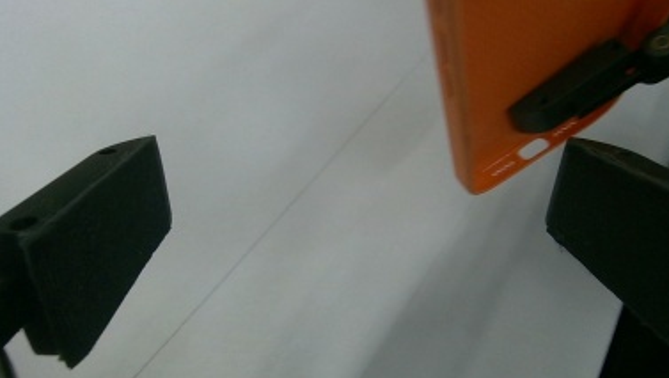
From the lens, the orange phone case at pixel (542, 59) is about 5.0in away.
The distance between the camera and point (194, 261) comes out to 8.6in.
The 3D distance between point (2, 139) and the orange phone case at pixel (542, 59) comes to 11.6in.
Measured point to point, point (391, 268) and point (291, 174) are 3.4in apart.
In this image, the depth of point (291, 215) is roughly 9.3in.
From where the picture was taken, point (359, 142) is about 10.5in away.
Measured in 3D, the distance from point (291, 215) to point (194, 261) is 2.4in.
